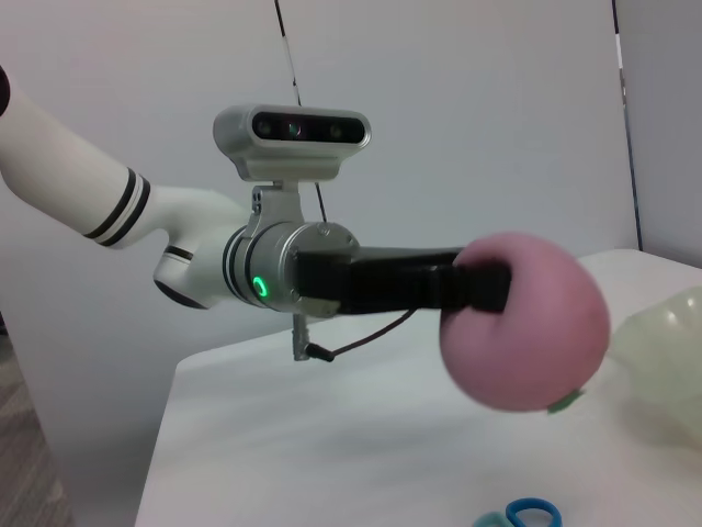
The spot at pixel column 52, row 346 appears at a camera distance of 802 millimetres.
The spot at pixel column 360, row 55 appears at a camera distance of 787 millimetres.
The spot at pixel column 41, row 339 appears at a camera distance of 798 millimetres.
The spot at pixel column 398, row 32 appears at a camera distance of 788 millimetres.
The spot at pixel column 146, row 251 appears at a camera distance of 793 millimetres.
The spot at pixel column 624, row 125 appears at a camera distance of 852 millimetres.
